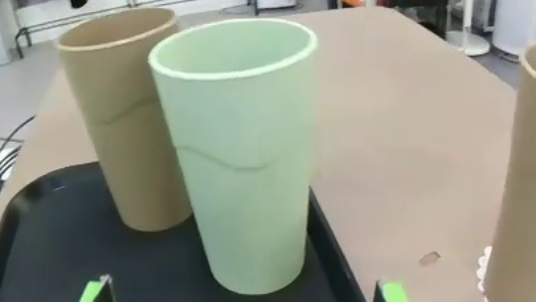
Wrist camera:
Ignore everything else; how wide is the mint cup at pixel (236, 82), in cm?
7.3 cm

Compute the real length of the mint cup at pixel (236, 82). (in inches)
6.7 in

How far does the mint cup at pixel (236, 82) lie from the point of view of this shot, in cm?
20.6 cm

